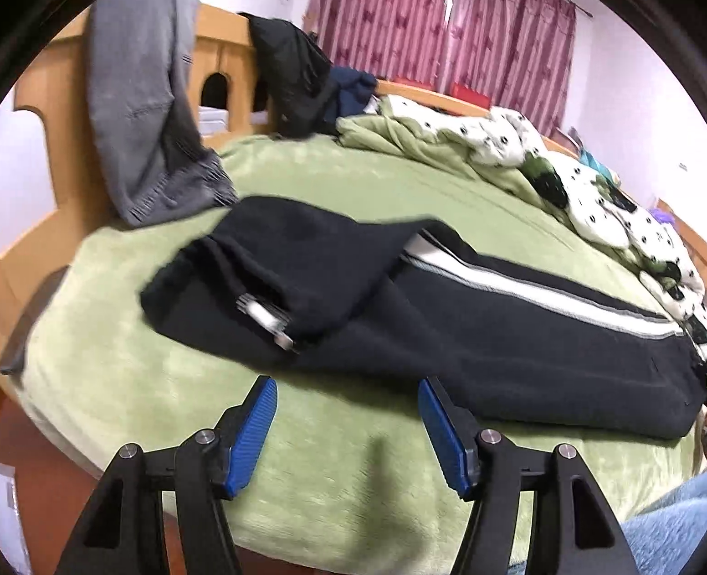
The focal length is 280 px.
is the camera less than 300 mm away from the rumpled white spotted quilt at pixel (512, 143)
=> No.
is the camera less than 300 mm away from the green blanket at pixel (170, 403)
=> Yes.
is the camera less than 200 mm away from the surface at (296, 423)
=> Yes.
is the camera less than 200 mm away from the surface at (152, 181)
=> No.
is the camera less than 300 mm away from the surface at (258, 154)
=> No.
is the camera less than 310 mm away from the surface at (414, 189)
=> No.
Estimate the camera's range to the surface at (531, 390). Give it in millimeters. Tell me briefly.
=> Approximately 170 mm.
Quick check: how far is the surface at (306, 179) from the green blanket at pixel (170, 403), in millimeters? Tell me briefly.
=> ~446 mm
